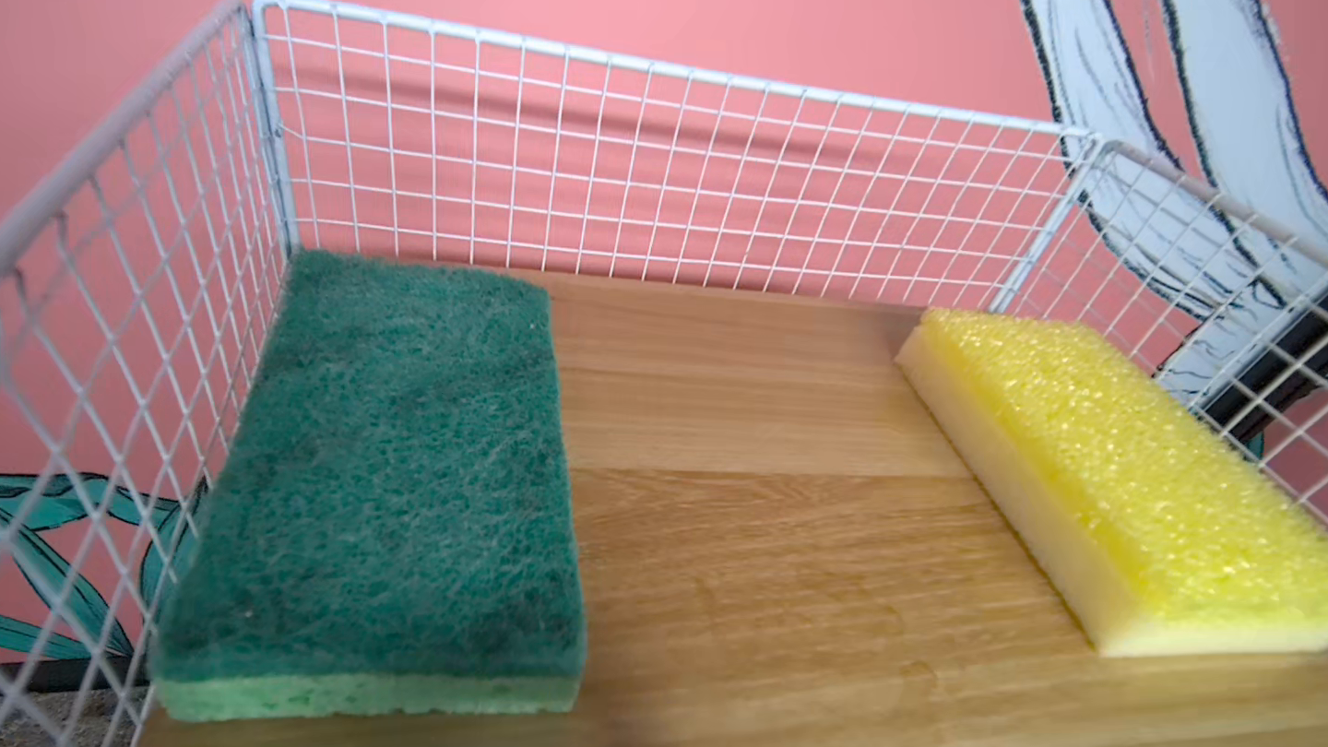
**Question:** If the arm must grab whichever item is horizontally nearer the right edge of the image, which does it take, the yellow sponge at column 1189, row 561 or the green sponge at column 377, row 587?
**Answer:** the yellow sponge

**Question:** If you traced a finger across the picture starting from its right side, would it hit the yellow sponge at column 1189, row 561 after the green sponge at column 377, row 587?
**Answer:** no

